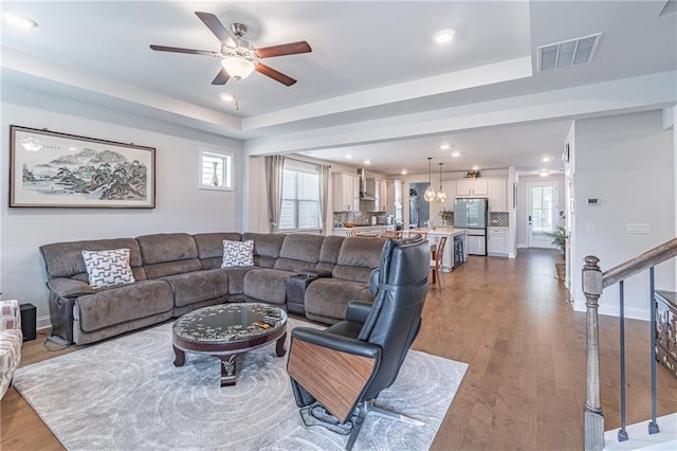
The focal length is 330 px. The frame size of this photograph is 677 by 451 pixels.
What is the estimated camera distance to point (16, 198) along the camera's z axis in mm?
3525

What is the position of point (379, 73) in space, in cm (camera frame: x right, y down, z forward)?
(44, -164, 354)

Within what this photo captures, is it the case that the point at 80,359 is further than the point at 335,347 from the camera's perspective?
Yes

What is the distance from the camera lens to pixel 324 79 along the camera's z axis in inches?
146

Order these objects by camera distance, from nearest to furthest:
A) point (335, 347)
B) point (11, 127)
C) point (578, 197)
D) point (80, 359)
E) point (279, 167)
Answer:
point (335, 347), point (80, 359), point (11, 127), point (578, 197), point (279, 167)

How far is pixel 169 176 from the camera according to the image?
499cm

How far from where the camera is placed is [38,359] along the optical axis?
2.93 meters

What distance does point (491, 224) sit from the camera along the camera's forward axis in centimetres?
986

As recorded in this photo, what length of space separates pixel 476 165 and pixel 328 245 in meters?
6.32

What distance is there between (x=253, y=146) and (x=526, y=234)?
9.72m

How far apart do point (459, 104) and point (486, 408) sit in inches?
128

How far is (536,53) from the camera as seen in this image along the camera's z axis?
2.70 metres

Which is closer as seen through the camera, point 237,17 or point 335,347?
point 335,347

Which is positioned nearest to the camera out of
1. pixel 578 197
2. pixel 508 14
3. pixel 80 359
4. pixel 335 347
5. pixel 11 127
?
pixel 335 347

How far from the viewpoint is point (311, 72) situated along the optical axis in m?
3.51

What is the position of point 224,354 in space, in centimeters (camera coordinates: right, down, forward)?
(-84, 95, 243)

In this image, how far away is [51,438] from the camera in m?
1.92

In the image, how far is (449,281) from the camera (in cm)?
620

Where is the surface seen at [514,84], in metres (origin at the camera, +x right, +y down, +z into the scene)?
(1.80, -1.44, 3.34)

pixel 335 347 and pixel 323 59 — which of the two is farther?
pixel 323 59

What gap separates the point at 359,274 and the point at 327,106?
2259mm

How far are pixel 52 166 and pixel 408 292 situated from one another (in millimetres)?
4326

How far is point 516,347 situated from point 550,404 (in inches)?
38.7
